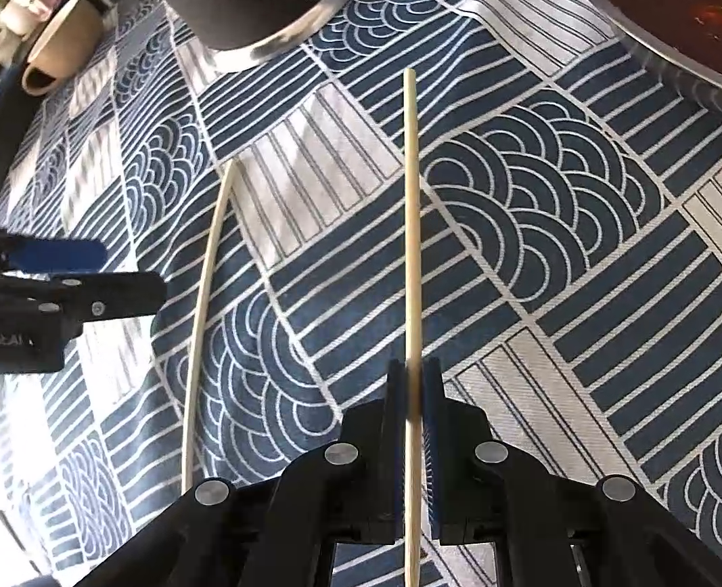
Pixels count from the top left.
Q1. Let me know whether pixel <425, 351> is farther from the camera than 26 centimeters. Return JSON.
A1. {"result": false}

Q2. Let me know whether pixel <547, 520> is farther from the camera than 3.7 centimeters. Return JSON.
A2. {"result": true}

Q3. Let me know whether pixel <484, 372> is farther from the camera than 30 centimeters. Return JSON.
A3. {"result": false}

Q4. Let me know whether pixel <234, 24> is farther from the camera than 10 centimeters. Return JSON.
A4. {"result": true}

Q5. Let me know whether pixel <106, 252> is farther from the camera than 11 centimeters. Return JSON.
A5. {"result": true}

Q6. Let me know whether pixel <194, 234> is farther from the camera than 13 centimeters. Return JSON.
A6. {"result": true}

